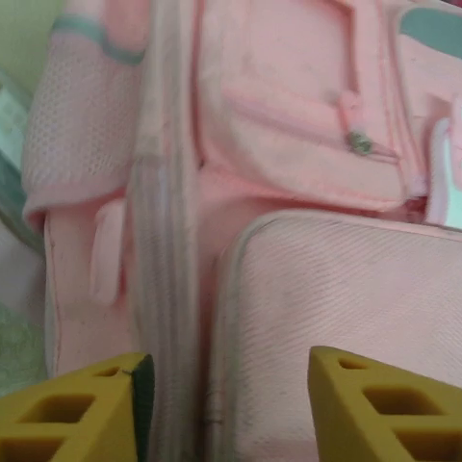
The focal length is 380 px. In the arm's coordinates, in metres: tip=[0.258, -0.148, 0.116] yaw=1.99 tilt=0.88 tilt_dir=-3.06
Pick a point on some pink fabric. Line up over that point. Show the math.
Pink fabric: pixel (2, 267)
Going straight down, the gripper lands at: (197, 371)
Error right in the image: about -0.073 m
Error up in the image: about 0.045 m
Image right, in the arm's axes = (cos(yaw), sin(yaw)) = (cos(1.99), sin(1.99)) = (-0.407, 0.913)
Image up, in the arm's axes = (-sin(yaw), cos(yaw)) = (-0.913, -0.407)
Move = error right * image right + error up * image up = -0.073 * (-0.407, 0.913) + 0.045 * (-0.913, -0.407) = (-0.011, -0.085) m
New position = tip + move = (0.258, -0.148) + (-0.011, -0.085) = (0.247, -0.233) m
Distance to move = sqrt((-0.011)^2 + (-0.085)^2) = 0.086 m
Lined up before the move (within 0.02 m)? 0.086 >= 0.02, so no
